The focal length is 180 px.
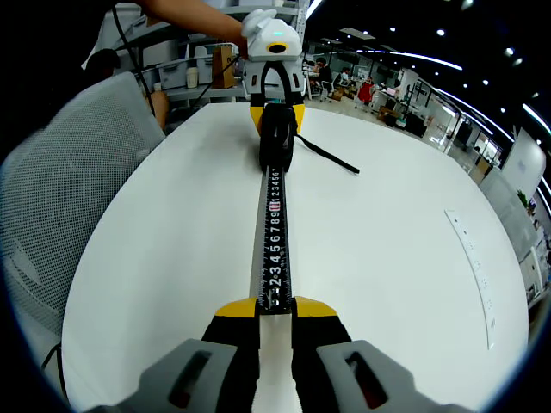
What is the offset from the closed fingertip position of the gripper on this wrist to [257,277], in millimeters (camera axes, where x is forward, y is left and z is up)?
(24, 21, 6)

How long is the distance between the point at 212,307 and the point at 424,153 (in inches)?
29.91

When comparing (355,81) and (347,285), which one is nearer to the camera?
(347,285)

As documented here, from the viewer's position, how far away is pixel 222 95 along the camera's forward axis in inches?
32.55

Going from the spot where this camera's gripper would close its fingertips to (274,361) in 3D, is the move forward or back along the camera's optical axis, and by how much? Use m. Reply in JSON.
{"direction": "back", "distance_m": 0.023}

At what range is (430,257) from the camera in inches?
7.00

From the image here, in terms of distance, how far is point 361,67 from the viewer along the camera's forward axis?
3540mm

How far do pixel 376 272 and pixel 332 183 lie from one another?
0.14m

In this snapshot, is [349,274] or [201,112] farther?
[201,112]

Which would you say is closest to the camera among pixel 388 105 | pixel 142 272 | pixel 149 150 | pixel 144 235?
pixel 142 272

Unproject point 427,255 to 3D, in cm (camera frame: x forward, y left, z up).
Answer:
(18.0, -20.4, -5.7)

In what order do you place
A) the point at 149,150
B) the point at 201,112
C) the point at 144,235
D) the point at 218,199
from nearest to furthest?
the point at 144,235 < the point at 218,199 < the point at 149,150 < the point at 201,112

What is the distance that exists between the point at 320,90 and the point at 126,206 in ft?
14.58

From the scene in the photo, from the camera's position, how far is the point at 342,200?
230mm

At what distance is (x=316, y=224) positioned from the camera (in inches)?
7.78

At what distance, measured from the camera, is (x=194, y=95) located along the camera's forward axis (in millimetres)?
806

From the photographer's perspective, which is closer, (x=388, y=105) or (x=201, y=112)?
(x=201, y=112)

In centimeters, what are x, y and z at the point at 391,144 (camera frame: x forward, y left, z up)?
(44.1, -34.2, 20.9)

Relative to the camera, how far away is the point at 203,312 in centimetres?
12.2

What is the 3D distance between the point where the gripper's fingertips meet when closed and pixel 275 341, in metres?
0.04

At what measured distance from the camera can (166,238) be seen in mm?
163

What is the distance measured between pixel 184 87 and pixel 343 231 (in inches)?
54.82

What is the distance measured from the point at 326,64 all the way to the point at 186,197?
466.7 centimetres

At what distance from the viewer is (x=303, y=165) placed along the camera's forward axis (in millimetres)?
277

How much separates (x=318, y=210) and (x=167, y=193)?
196 mm

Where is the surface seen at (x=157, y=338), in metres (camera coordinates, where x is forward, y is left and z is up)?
(0.097, 0.098, -0.102)

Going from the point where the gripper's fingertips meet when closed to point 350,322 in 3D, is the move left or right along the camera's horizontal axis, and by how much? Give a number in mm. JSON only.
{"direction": "right", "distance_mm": 59}
